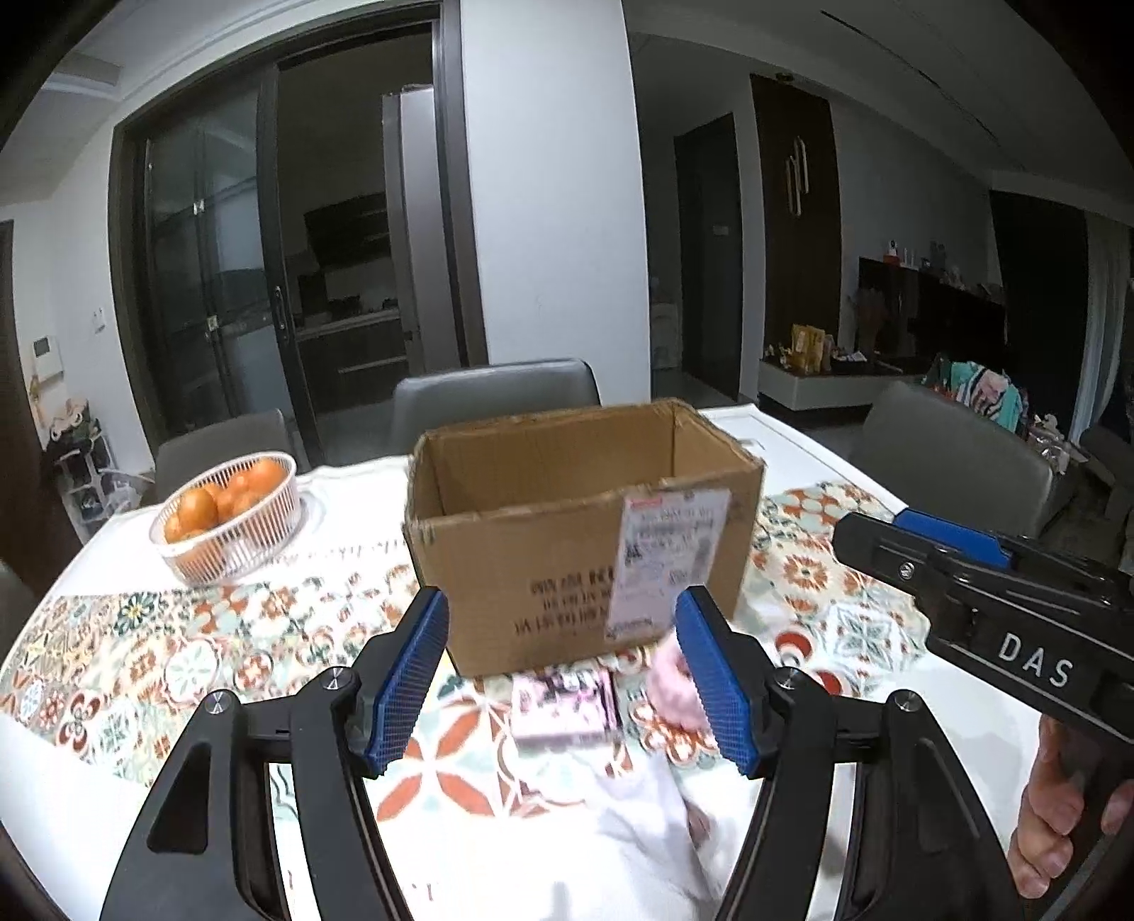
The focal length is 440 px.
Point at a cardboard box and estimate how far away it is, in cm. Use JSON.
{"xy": [560, 532], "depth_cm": 25.5}
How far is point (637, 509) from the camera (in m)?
0.258
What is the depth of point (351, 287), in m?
3.035
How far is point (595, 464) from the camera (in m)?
0.403
